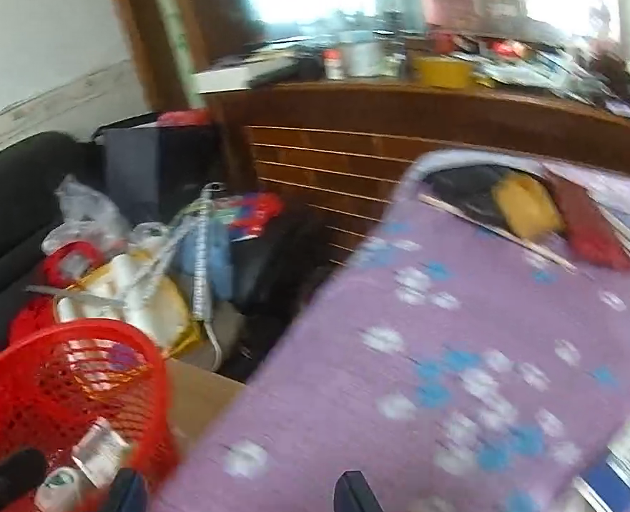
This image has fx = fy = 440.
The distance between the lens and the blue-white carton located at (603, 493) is 17 centimeters.
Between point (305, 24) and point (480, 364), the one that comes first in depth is point (480, 364).
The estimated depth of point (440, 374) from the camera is 29 centimeters.
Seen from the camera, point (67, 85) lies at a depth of 124 centimeters.
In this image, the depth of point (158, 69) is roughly 126 centimeters.
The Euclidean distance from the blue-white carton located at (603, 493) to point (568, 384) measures 11 centimeters.
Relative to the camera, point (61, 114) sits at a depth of 124 centimeters.
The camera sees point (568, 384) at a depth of 27 centimeters.
